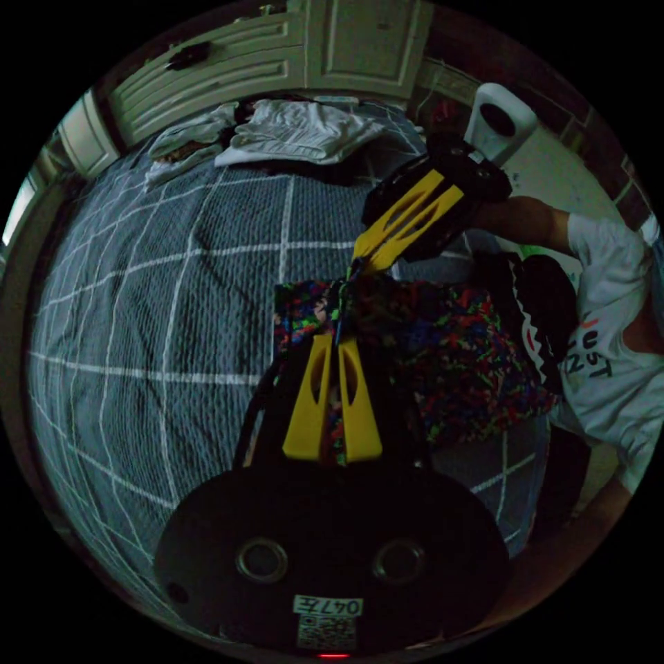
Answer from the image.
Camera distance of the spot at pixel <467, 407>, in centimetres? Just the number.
21.1
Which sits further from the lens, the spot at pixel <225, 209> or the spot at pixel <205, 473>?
spot at pixel <225, 209>
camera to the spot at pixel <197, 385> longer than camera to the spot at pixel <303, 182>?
no
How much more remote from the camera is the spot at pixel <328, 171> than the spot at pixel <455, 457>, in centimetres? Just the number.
8.3
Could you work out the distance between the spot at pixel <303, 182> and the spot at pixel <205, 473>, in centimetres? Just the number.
50.1
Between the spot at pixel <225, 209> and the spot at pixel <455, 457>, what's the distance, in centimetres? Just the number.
55.0
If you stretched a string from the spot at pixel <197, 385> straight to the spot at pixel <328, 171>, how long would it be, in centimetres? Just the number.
42.0
